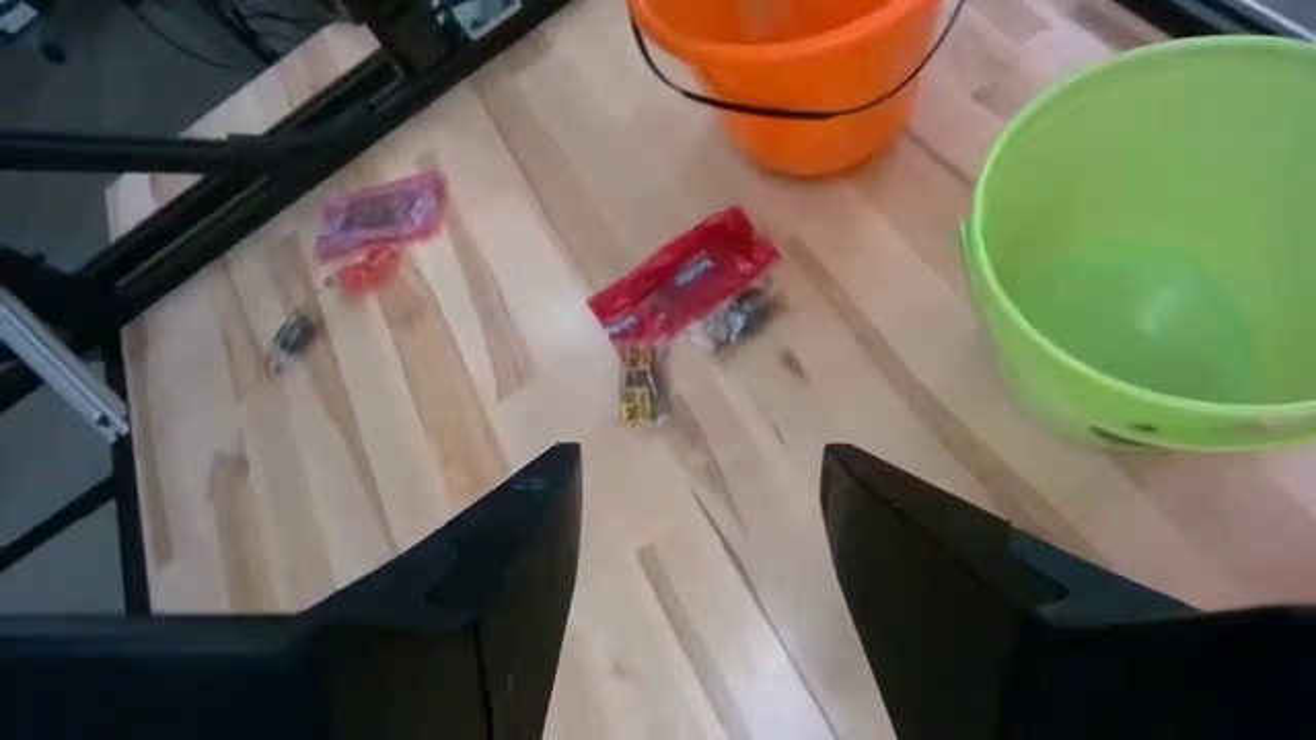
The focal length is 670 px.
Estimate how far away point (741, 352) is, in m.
0.383
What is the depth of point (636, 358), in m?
0.402
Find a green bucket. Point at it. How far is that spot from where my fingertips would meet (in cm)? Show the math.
Where the fingertips would meet: pixel (719, 484), depth ≈ 10.9 cm
Green bucket: pixel (1140, 233), depth ≈ 32.0 cm
Ahead = object depth - fingertip depth = 32.0 - 10.9 = 21.1 cm
Right of the fingertips ≈ 22.4 cm
Down from the fingertips ≈ -8.4 cm
Total distance = √(ahead² + right² + down²) = √(21.1² + 22.4² + (-8.4)²) = 31.9 cm
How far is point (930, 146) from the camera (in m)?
0.392
